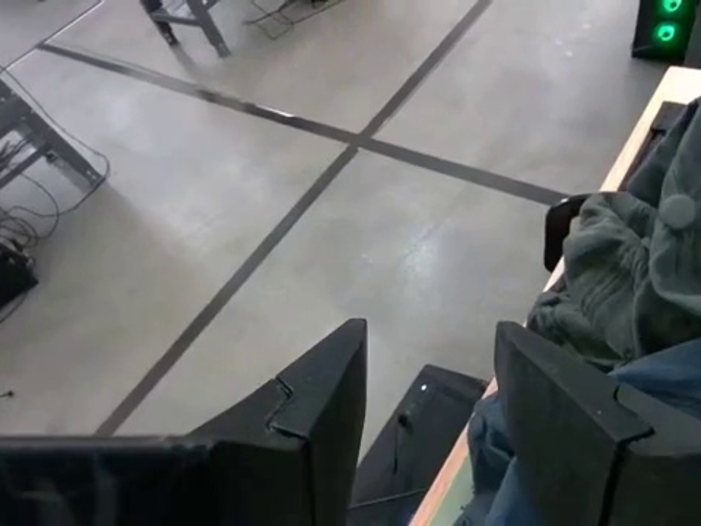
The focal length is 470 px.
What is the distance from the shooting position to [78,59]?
3824mm

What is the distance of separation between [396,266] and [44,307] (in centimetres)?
162.4

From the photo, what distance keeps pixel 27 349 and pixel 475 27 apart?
265.4 centimetres

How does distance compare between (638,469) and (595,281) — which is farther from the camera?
(595,281)

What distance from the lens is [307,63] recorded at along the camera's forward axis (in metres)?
2.848

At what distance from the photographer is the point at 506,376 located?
0.101 m

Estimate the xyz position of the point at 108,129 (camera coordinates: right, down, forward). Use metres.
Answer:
(-1.472, -0.820, 3.041)

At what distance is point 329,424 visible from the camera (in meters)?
0.067

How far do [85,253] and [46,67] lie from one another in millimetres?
2330

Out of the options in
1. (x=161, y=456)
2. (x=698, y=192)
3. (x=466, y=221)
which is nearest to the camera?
(x=161, y=456)

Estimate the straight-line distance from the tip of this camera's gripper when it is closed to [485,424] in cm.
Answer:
19.5

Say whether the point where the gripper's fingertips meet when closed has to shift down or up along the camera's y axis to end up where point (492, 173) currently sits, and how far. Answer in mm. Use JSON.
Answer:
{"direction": "up", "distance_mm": 381}

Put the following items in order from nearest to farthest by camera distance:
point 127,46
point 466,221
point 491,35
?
point 466,221
point 491,35
point 127,46

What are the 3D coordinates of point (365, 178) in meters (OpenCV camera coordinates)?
(0.072, -0.367, 2.075)

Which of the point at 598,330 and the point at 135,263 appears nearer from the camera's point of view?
the point at 598,330

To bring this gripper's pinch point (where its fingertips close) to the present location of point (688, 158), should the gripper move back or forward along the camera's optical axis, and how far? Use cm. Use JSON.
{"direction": "forward", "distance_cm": 11.5}

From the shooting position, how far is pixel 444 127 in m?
2.109

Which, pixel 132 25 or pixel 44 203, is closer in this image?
pixel 44 203

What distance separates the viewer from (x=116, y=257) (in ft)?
7.532

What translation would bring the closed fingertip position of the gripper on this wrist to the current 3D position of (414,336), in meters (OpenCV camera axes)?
(0.191, 0.223, 1.434)

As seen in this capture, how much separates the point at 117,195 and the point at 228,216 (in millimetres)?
784

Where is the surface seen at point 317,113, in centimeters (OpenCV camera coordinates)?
(-16.5, -78.2, 250.2)

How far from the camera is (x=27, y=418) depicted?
6.182 ft

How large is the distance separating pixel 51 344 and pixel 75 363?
0.196 m

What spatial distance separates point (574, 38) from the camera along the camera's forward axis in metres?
2.186

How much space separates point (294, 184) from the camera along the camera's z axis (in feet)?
7.248

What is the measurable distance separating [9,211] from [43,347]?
106.6cm
